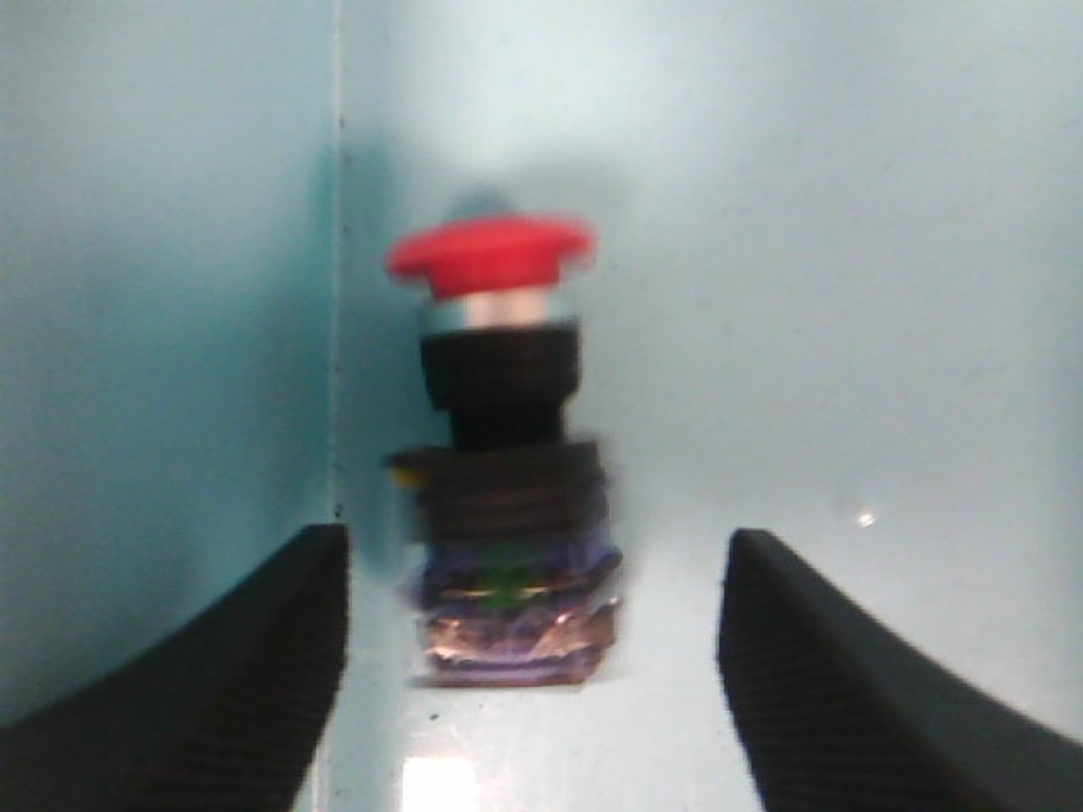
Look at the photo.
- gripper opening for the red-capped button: 1.4 cm
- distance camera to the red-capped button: 15.9 cm
